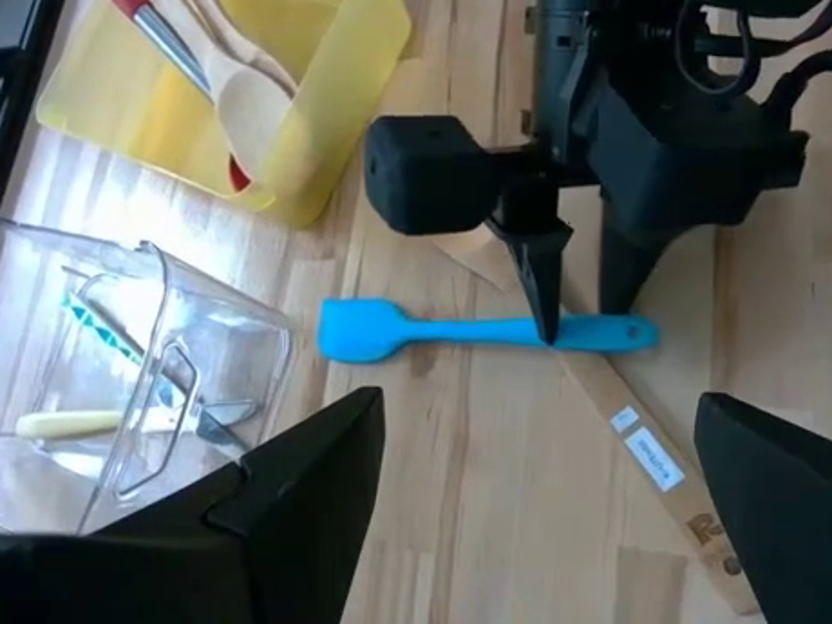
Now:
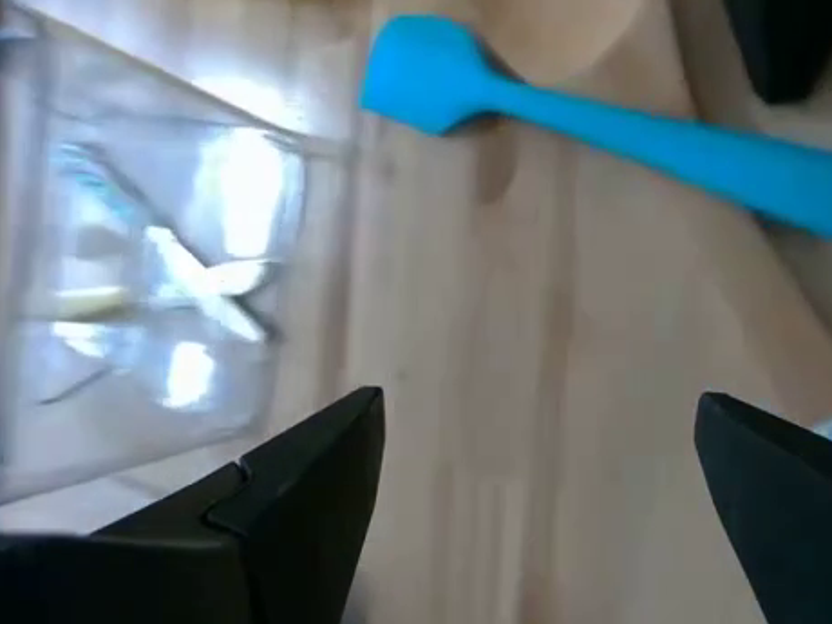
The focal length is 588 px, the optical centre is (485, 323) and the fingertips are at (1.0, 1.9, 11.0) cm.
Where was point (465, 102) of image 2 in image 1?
[394, 339]
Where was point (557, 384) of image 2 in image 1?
[456, 491]
